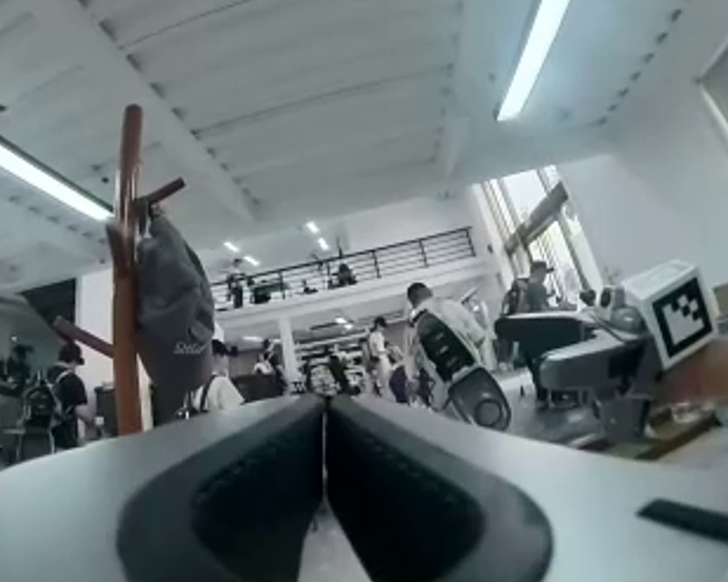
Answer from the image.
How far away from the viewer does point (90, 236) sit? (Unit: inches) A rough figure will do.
127 inches
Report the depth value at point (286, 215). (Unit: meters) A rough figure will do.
3.40 meters
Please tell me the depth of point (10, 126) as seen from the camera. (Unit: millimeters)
1452 millimeters
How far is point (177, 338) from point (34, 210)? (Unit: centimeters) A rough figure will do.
353 centimeters
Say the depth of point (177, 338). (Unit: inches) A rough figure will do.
18 inches
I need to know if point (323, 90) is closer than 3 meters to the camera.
yes
